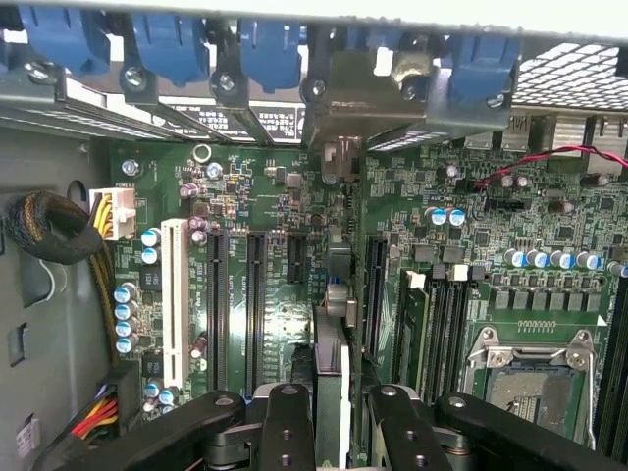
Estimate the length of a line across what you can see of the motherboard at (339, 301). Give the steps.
Actual span ~ 27.2 cm
Opposite edges: (116, 298), (613, 305)
Span in the image = sqrt((613 - 116)**2 + (305 - 298)**2) = 497 px
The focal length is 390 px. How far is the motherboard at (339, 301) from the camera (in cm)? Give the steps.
Depth = focal length * actual span / span in the image = 390 * 27.2 / 497 = 21.3 cm
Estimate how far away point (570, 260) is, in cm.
20.8
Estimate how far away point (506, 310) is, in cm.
21.4
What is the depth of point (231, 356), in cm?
21.1
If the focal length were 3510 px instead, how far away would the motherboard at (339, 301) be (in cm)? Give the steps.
Depth = focal length * actual span / span in the image = 3510 * 27.2 / 497 = 192.1 cm
